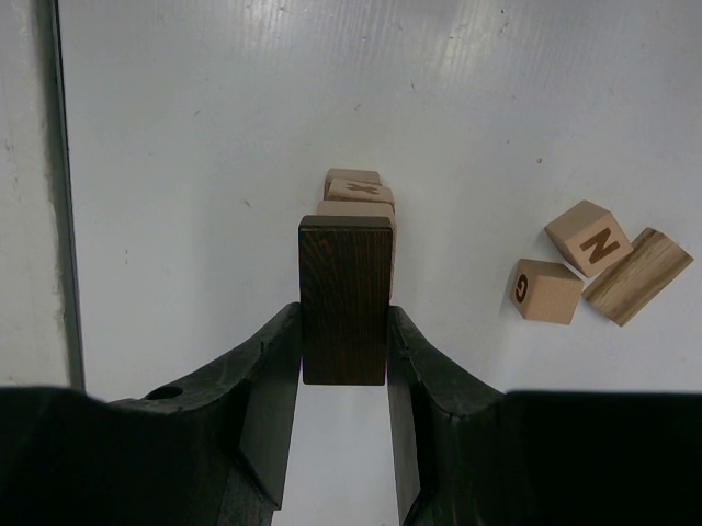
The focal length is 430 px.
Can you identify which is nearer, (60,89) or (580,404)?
(580,404)

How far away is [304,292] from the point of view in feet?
0.48

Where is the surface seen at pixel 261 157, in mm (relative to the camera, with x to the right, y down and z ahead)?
(-59, -62, 258)

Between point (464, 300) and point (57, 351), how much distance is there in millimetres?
289

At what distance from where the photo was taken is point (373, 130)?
0.825ft

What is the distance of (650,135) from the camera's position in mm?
250

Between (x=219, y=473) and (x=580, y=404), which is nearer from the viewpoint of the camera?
(x=580, y=404)

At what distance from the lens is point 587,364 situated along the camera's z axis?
0.31m

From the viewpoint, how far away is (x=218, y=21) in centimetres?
23.2

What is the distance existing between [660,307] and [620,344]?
0.04m

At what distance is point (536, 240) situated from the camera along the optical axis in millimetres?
274

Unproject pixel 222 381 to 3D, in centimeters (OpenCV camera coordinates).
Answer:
(-2.6, 2.3, 8.2)

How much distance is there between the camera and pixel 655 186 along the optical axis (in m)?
0.26

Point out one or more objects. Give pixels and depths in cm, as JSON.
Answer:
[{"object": "flat plank", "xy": [638, 275], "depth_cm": 26.7}, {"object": "dark brown block", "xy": [346, 297], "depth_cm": 14.6}]

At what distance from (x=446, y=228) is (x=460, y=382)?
7.83 inches

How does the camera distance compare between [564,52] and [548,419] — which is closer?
[548,419]

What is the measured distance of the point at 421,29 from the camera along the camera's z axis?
23.2 centimetres
